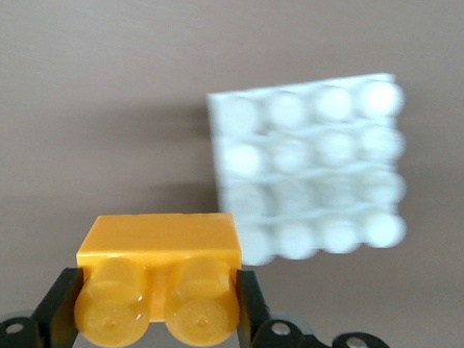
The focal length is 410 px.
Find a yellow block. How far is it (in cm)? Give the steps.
Position in the image: (166, 268)
Edges: (84, 280), (234, 280)
Span in pixels = 234 - 84 = 150 px
Real span ~ 5.3 cm
Distance from the camera = focal length * real span / span in pixels = 410 * 5.3 / 150 = 14.5 cm
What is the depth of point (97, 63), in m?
0.272
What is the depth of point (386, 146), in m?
0.275
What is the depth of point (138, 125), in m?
0.283
